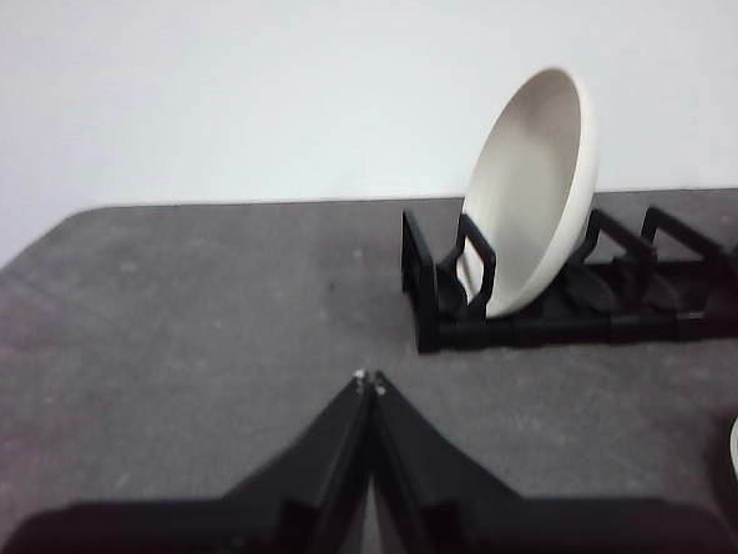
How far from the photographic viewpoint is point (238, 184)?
78.1 centimetres

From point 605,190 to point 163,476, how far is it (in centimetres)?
72.2

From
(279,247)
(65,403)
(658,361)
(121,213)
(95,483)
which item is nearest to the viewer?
(95,483)

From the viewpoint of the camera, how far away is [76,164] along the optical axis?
0.756 metres

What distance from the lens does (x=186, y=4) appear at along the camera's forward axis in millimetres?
690

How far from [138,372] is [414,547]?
385 millimetres

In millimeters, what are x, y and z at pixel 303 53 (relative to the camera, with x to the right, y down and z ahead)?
(-83, -284, 720)

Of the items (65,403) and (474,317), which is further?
(474,317)

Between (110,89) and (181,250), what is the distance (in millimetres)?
255

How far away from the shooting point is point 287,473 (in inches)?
3.37

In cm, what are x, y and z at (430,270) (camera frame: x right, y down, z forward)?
(4.6, -0.5, 42.5)

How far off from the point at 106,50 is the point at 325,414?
741mm

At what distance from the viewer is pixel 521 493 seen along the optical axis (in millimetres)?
313

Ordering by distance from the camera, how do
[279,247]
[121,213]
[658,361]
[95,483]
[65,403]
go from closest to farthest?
[95,483] → [65,403] → [658,361] → [279,247] → [121,213]

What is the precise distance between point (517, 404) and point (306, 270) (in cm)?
27.5

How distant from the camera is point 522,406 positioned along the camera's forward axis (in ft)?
1.240

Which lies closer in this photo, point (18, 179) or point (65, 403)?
point (65, 403)

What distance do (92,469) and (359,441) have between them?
0.287m

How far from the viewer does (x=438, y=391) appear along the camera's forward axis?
1.297 feet

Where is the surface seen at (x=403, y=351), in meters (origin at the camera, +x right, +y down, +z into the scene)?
(0.027, 0.058, 0.441)

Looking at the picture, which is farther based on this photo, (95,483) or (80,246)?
(80,246)

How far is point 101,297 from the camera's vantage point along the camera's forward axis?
1.731 feet

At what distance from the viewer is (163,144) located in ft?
2.469
